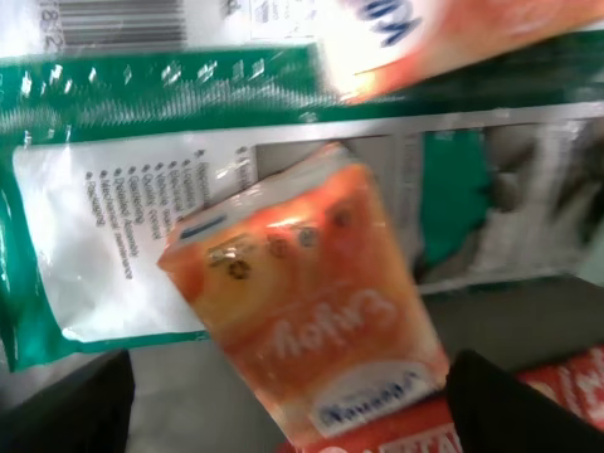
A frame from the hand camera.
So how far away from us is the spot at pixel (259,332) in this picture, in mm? About 98 mm
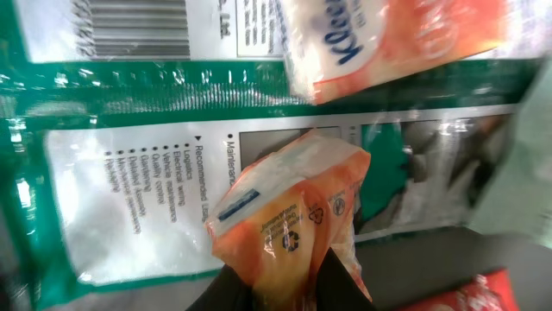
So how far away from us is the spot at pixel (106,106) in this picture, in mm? About 90 mm
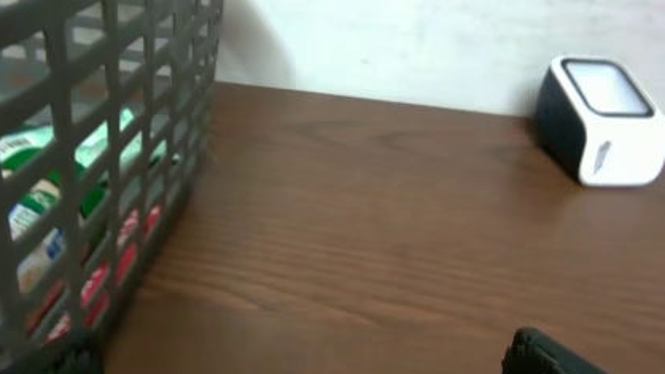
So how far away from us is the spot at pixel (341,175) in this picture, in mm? About 467 mm
